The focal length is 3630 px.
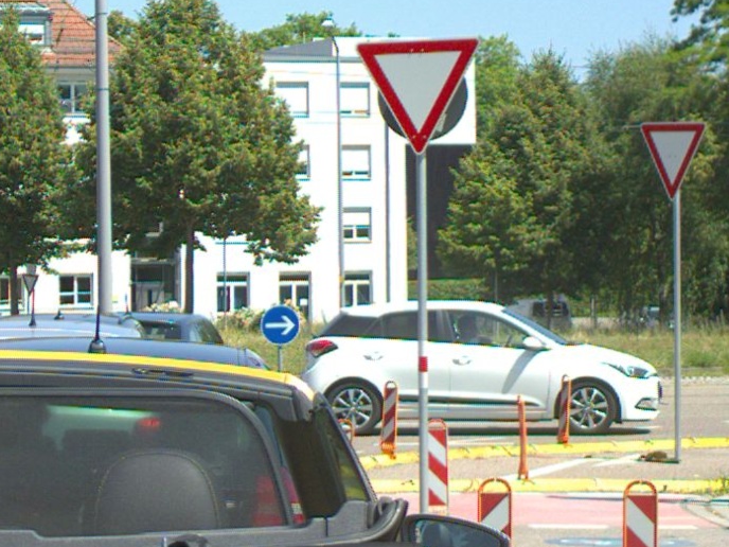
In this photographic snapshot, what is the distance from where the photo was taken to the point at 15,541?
5.54 meters

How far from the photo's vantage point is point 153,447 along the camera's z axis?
5558 millimetres

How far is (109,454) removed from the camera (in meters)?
5.55

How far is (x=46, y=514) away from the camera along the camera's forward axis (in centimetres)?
553

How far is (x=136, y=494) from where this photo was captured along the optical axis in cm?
555

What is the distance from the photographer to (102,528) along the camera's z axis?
218 inches

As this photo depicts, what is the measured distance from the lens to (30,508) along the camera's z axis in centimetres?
553

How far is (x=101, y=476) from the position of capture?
5.54 metres
